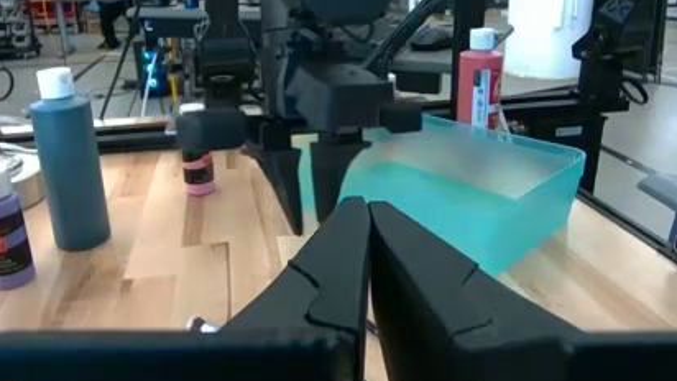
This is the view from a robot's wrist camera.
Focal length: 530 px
### how long the teal bottle at column 63, row 120 is? A rough figure will do. Tell me briefly.
Approximately 170 millimetres.

